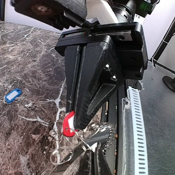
How far laterally do the gripper fingers have to travel to be aligned with the red key at pixel (x=68, y=125)?
(a) left 23 mm
(b) right 23 mm
=> (a)
In the gripper's own coordinates, how far up or down is the red key at pixel (x=68, y=125) from its approach axis in mm? No need to be exact.
=> Up 14 mm
Estimate the straight-line distance from the gripper tips to the blue key at pixel (x=12, y=95).
(a) 374 mm
(b) 251 mm
(c) 829 mm
(d) 557 mm
=> (b)
The red key at pixel (x=68, y=125) — how far ahead of the fingertips along the approach axis in mm? No need to be exact.
=> 21 mm
